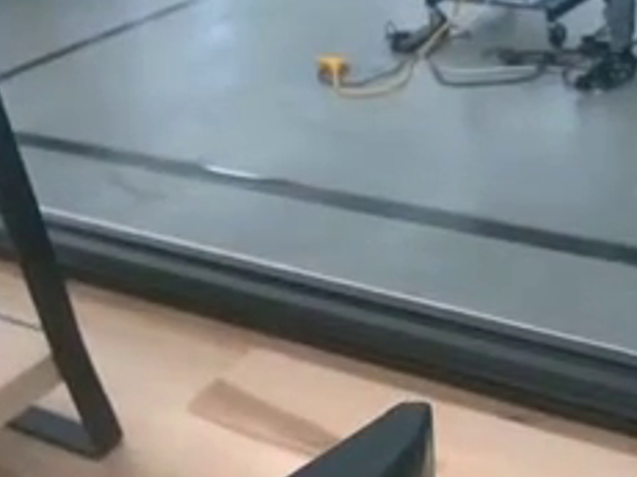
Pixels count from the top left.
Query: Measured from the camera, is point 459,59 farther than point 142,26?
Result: No.
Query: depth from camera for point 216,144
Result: That's 2.78 m.
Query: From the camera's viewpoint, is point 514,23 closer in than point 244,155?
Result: No.
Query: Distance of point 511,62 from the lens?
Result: Maybe 3.03 m.
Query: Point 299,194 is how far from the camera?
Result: Somewhere near 2.43 m.
